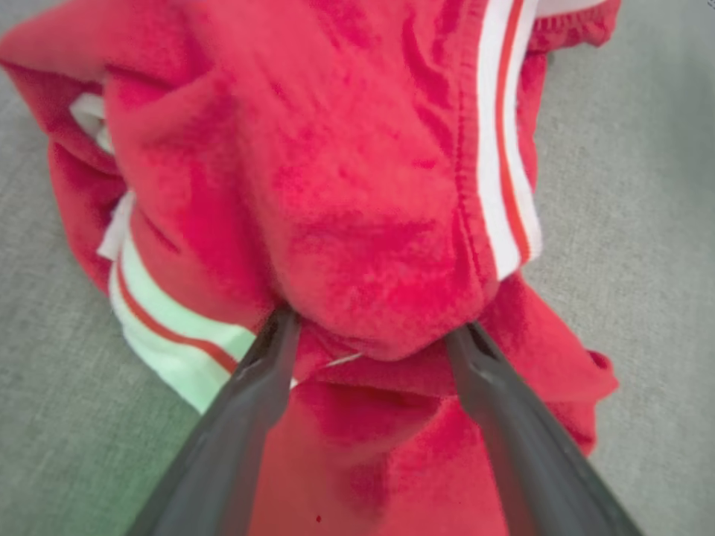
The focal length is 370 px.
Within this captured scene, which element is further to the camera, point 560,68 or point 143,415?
point 560,68

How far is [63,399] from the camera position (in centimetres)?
11.6

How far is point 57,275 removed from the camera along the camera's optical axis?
0.407 ft

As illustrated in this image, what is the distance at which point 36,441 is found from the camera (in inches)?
4.38

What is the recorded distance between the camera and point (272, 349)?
0.279 feet

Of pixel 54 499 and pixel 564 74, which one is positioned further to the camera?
pixel 564 74

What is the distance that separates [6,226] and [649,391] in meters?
0.307

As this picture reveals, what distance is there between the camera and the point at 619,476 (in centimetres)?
18.5

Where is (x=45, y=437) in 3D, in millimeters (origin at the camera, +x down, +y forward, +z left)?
(52, 112, 95)

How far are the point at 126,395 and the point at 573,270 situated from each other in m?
0.213

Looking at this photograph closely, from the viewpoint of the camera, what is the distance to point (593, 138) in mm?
225

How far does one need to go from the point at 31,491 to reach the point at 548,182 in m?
0.255

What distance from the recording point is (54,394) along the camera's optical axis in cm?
11.5

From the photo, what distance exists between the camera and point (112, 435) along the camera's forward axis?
117mm

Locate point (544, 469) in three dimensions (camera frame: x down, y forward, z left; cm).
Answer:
(3.4, 6.0, -3.1)

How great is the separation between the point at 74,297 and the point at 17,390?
3.2cm

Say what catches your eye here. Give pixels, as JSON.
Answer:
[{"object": "garment", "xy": [359, 187]}]

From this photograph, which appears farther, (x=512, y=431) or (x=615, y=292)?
(x=615, y=292)
